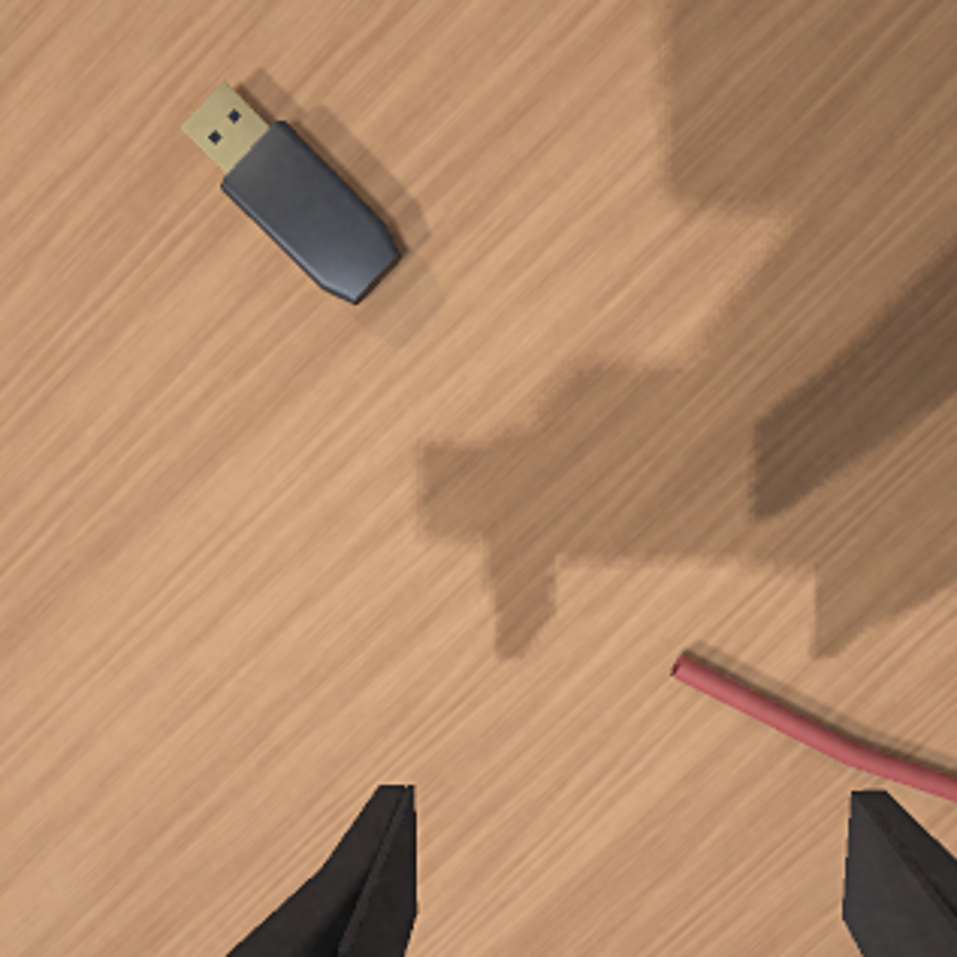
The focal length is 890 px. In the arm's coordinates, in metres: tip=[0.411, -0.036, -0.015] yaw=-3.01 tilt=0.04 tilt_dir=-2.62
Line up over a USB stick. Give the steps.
USB stick: at (294, 197)
Going straight down, the gripper lands at: (597, 698)
Error right in the image ≈ -0.059 m
Error up in the image ≈ 0.101 m
Image right, in the arm's axes = (cos(yaw), sin(yaw)) = (cos(-3.01), sin(-3.01)) = (-0.991, -0.131)
Image up, in the arm's axes = (-sin(yaw), cos(yaw)) = (0.131, -0.991)
Move = error right × image right + error up × image up = -0.059 × (-0.991, -0.131) + 0.101 × (0.131, -0.991) = (0.072, -0.092) m
New position = tip + move = (0.411, -0.036) + (0.072, -0.092) = (0.483, -0.128) m
Length of the move = √(0.072² + (-0.092)²) = 0.117 m
Lined up already (within 0.02 m)? 0.117 ≥ 0.02, so no
